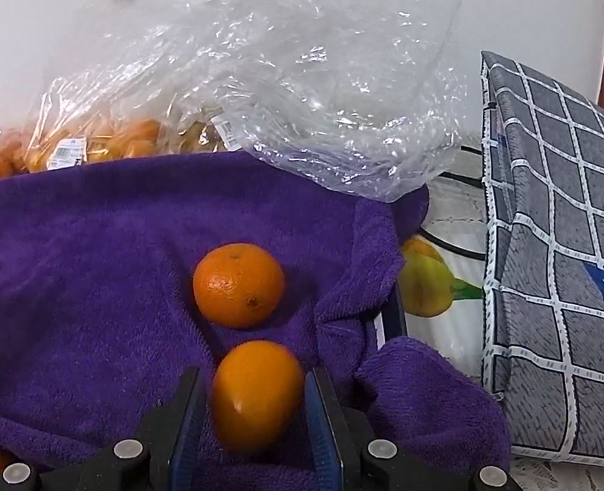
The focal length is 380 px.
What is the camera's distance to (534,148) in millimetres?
214

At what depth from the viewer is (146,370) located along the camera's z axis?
150 millimetres

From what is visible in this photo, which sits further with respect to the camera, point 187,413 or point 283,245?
point 283,245

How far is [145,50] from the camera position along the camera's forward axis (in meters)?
0.32

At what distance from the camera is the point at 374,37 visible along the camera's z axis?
21.5 cm

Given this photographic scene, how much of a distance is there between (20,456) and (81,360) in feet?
0.22

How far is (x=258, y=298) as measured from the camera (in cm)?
15.8

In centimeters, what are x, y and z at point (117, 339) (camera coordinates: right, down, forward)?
(-9.0, 4.5, 16.3)

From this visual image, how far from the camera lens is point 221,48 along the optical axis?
0.29 meters

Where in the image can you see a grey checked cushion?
(576, 210)

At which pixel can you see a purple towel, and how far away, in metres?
(102, 258), 0.212 metres

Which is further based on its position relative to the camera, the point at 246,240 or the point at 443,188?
the point at 443,188

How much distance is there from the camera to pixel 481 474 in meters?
0.07

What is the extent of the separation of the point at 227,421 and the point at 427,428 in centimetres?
6.2

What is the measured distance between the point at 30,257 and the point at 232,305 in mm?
174

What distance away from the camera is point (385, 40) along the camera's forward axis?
212 mm

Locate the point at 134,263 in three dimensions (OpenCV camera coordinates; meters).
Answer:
(-0.099, 0.010, 0.207)

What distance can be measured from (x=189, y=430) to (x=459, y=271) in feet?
0.59
